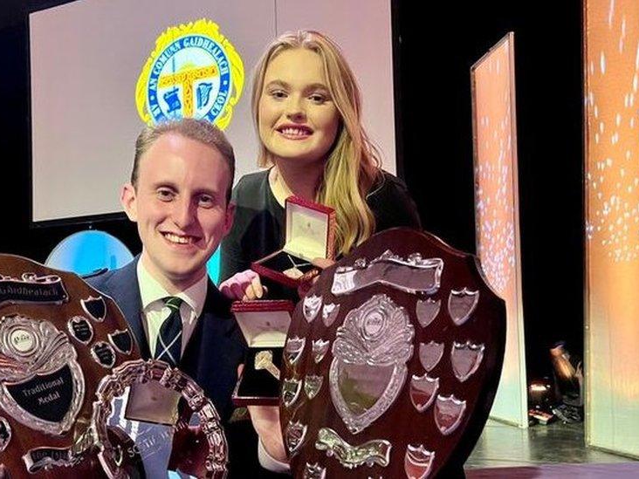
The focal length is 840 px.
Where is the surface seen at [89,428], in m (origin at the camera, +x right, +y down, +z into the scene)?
(-0.29, 0.24, 1.06)

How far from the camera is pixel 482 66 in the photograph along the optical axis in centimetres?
362

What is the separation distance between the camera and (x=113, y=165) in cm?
320

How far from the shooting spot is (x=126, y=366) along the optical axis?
108 centimetres

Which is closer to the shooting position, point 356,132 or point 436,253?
point 436,253

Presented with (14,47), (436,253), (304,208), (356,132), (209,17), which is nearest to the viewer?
(436,253)

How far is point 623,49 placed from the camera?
3.34 metres

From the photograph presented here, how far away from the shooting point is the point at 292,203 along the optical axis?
1.80 m

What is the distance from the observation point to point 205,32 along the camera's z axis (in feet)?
9.75

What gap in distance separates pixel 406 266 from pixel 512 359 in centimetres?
300

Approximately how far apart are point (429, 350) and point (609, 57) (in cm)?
282

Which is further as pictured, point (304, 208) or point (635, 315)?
point (635, 315)

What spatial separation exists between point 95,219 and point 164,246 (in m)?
1.40

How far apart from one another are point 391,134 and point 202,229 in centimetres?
87

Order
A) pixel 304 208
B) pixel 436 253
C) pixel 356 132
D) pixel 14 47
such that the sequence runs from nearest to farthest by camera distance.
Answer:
pixel 436 253
pixel 304 208
pixel 356 132
pixel 14 47

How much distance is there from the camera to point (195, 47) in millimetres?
2969

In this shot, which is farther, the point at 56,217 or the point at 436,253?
the point at 56,217

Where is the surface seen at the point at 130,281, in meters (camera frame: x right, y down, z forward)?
(-0.44, 0.10, 1.96)

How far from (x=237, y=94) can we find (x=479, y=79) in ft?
4.35

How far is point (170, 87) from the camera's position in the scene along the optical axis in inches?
116

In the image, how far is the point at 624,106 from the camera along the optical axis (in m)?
3.33

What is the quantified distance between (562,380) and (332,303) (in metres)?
3.24

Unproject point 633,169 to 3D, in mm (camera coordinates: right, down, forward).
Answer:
(1206, -269, 3280)
